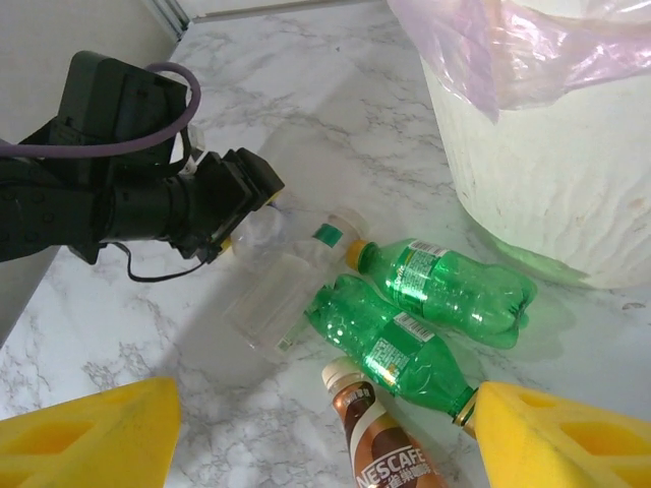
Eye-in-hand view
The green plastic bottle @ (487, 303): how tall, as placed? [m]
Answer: Approx. 0.060 m
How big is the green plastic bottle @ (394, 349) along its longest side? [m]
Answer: Approx. 0.146 m
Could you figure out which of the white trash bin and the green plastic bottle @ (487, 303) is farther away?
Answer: The green plastic bottle
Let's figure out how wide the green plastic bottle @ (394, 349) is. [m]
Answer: Approx. 0.055 m
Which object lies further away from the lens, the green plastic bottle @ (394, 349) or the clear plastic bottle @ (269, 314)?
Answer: The clear plastic bottle
